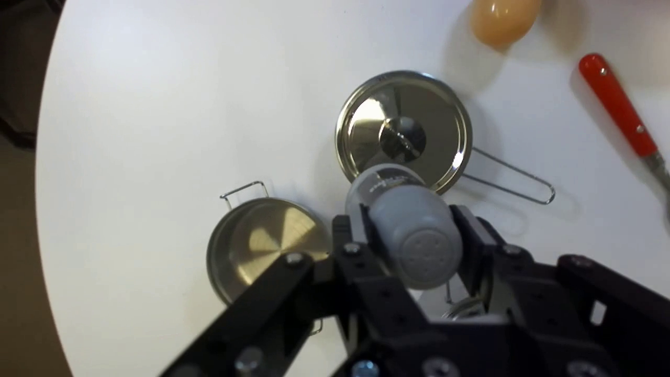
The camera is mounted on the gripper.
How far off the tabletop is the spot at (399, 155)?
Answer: It's 2.3 centimeters up.
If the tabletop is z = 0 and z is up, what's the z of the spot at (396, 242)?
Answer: Its height is 18.2 centimeters.
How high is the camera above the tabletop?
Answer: The camera is at 31.8 centimeters.
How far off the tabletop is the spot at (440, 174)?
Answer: Its height is 2.4 centimeters.
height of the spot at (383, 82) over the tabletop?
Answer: Its height is 2.5 centimeters.
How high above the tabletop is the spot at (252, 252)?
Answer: Its height is 2.3 centimeters.
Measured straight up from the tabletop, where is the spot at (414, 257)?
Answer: It's 18.4 centimeters up.
